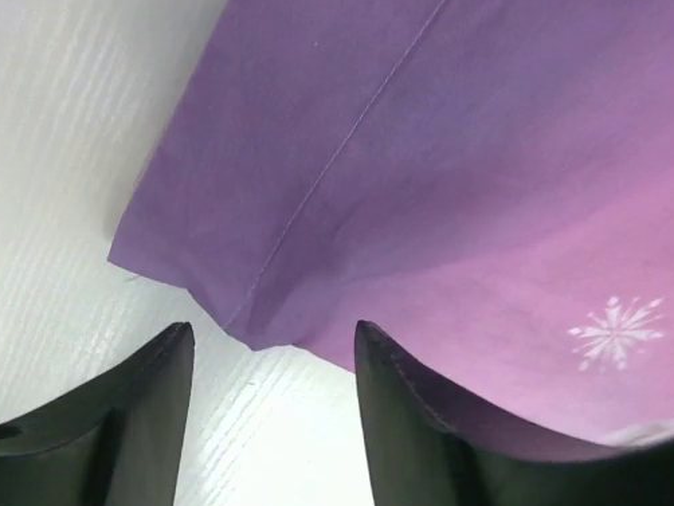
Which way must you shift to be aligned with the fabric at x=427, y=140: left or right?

Right.

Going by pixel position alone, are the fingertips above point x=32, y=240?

No.

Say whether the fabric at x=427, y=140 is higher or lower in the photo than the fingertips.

Higher.

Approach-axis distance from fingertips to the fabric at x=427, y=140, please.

4.6 centimeters.

